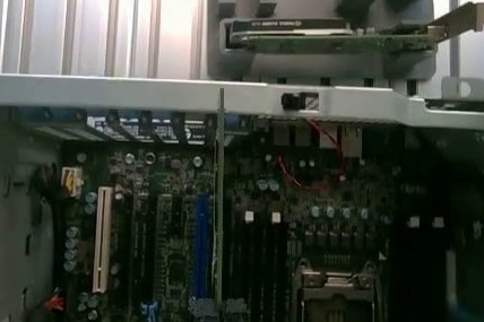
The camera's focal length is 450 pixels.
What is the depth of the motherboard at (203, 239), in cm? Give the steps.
Physical span ≈ 27.2 cm
Edge pixels: (63, 242), (385, 236)
Apparent span = √((385 − 63)² + (242 − 236)²) = 322 px
Distance = focal length × physical span ÷ apparent span = 450 × 27.2 ÷ 322 = 38.0 cm
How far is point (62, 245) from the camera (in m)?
0.374
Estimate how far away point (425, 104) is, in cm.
25.2
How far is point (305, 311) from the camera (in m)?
0.368
